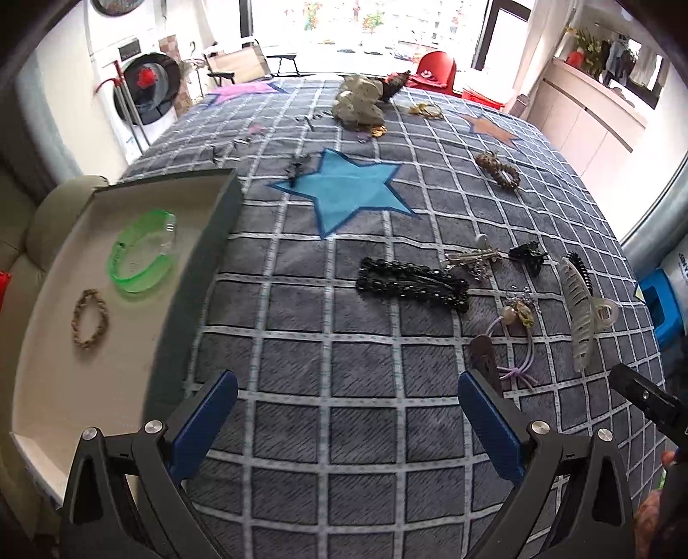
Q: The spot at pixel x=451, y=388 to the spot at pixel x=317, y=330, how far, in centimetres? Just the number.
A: 9.2
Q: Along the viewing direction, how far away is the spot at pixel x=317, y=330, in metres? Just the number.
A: 0.164
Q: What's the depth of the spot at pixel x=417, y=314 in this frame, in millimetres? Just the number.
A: 172
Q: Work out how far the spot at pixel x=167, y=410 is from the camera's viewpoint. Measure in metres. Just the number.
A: 0.116
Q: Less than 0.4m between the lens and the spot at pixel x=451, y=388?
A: Yes.
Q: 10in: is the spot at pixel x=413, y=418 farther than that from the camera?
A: No.
